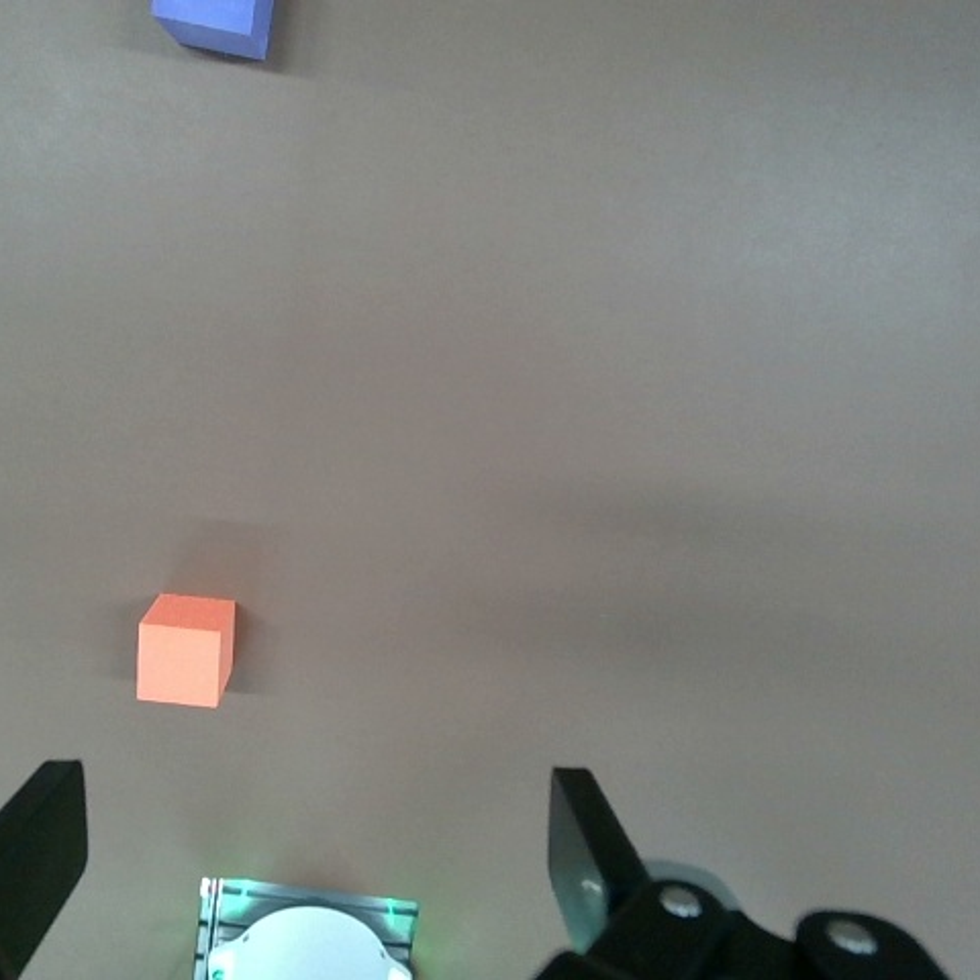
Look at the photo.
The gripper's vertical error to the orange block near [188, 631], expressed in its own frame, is 8.8 cm down.
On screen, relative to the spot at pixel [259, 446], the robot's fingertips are lower.
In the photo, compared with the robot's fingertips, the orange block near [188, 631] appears higher.
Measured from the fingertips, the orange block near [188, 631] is 42.9 cm away.
